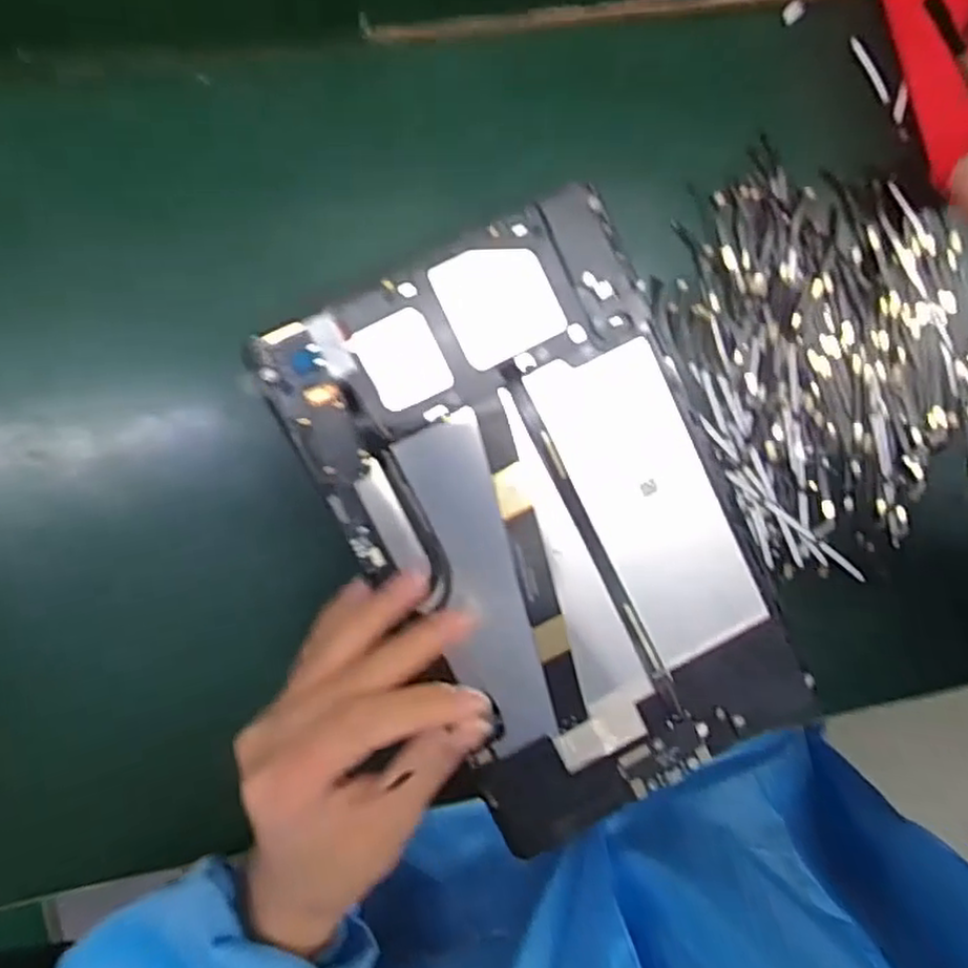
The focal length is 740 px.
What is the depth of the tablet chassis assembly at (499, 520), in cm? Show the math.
Edges: (414, 266), (667, 782)
True size ≈ 23.6 cm
Size in pixels = sqrt((667 - 414)^2 + (782 - 266)^2) = 575 px
Depth = focal length * true size / size in pixels = 740 * 23.6 / 575 = 30.4 cm
